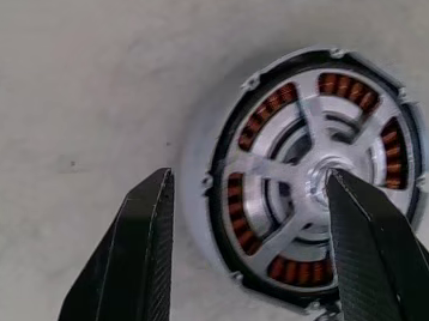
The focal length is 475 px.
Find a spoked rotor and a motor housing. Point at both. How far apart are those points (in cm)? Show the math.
Spoked rotor: pixel (288, 167), depth ≈ 16.6 cm
Motor housing: pixel (199, 188), depth ≈ 16.3 cm
Gap across the image ≈ 3.2 cm
Depth gap = 16.6 - 16.3 = 0.3 cm
Distance = √(gap across the image² + depth gap²) = √(3.2² + 0.3²) = 3.2 cm
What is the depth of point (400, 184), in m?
0.181
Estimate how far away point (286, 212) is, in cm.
16.8
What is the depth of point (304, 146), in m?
0.171
